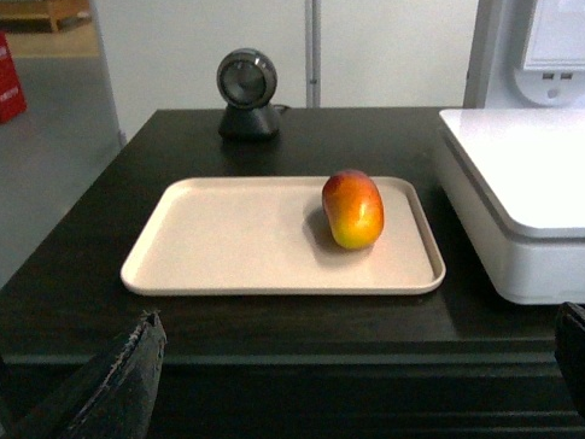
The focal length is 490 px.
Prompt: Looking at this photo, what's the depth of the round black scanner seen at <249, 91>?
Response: 0.735 metres.

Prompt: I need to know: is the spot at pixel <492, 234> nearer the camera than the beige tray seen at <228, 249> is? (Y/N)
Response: Y.

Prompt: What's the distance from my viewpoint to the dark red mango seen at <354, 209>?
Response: It's about 0.465 metres away.

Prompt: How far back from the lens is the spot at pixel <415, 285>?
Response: The spot at pixel <415, 285> sits about 0.435 metres away.

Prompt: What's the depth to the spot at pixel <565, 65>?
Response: Looks like 0.598 metres.

